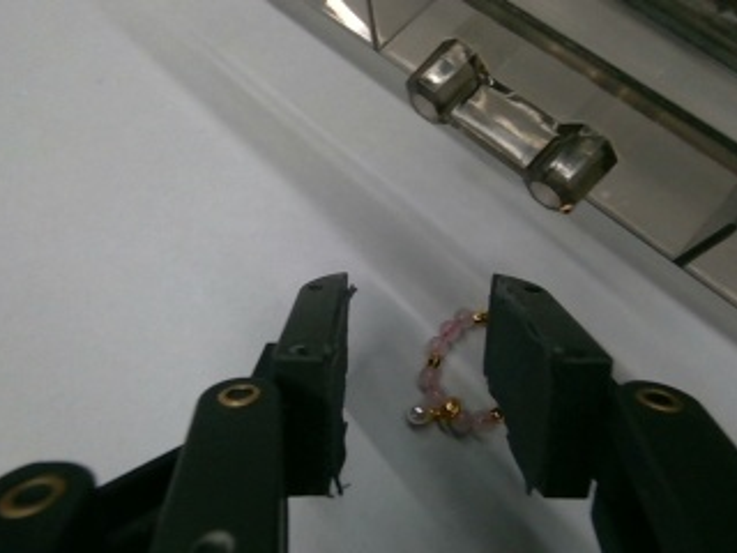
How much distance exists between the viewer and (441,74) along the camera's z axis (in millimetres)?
82

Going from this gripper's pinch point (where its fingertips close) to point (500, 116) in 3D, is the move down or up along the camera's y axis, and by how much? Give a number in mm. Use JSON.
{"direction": "up", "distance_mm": 33}

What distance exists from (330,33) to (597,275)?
99 mm

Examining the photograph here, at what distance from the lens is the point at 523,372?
75 mm

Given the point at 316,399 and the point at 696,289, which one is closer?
the point at 316,399

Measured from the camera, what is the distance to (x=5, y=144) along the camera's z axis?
13.9 centimetres

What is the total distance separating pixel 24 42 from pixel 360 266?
0.128 m

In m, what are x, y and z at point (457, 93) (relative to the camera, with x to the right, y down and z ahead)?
(0.015, -0.030, 0.083)

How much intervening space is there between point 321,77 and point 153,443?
0.103 metres

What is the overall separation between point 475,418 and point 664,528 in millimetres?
58

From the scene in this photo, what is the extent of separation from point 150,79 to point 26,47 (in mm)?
44

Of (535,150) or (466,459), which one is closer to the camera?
(535,150)

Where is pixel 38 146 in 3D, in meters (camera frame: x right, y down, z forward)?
(-0.092, -0.036, 0.138)

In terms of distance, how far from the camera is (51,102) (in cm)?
14.3

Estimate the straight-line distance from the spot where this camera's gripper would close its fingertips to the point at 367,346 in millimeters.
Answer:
13

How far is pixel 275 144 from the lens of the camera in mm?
133

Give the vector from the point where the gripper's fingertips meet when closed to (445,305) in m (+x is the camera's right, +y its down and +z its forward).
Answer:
(0.009, 0.000, 0.003)

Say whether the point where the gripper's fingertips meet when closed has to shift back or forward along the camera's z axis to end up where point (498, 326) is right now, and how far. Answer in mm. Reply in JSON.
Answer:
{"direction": "back", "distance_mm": 26}

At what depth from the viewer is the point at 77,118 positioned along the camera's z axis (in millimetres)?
141

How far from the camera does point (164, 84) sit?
14.3 cm

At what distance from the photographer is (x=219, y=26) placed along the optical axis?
14.9 centimetres

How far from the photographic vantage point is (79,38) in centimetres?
15.1

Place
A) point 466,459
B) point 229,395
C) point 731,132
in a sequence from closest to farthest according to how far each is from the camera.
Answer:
1. point 229,395
2. point 466,459
3. point 731,132

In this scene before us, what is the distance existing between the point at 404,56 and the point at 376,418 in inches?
3.87

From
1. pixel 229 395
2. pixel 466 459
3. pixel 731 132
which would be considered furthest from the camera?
pixel 731 132

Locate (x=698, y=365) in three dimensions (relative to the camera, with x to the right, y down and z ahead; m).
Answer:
(0.071, 0.019, 0.107)
